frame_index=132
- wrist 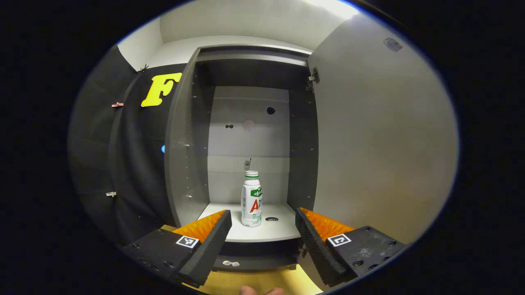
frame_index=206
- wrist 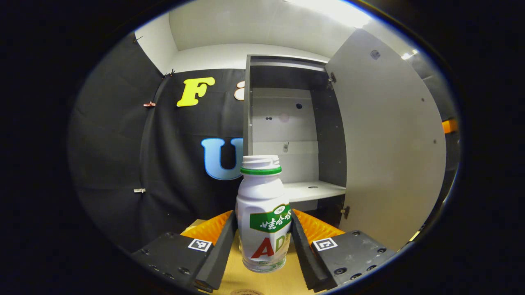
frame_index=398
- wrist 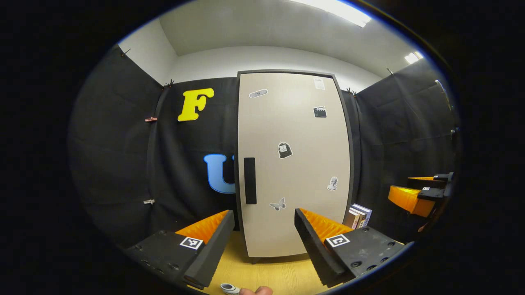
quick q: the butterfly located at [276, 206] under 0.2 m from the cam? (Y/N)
N
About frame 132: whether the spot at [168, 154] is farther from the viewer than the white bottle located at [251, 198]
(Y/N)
N
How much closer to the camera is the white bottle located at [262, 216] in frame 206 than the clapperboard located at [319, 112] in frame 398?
0.298 m
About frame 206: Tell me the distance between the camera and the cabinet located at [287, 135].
0.694 m
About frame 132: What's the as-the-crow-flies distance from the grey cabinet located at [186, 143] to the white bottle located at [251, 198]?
0.259 m
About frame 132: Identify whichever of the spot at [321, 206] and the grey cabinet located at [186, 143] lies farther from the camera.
the grey cabinet located at [186, 143]
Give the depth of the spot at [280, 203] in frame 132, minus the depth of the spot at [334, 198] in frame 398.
0.215 m
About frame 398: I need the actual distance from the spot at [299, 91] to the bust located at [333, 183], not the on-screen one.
0.373 m
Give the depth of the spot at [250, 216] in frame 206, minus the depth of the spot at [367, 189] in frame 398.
-0.829 m
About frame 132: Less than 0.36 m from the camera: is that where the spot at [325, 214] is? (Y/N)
Y
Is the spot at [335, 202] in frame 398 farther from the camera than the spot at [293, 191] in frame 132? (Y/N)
N
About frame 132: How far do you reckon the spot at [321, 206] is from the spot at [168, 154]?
0.380 m
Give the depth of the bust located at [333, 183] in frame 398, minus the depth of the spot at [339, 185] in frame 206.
-0.091 m
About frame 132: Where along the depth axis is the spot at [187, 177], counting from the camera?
0.329 m
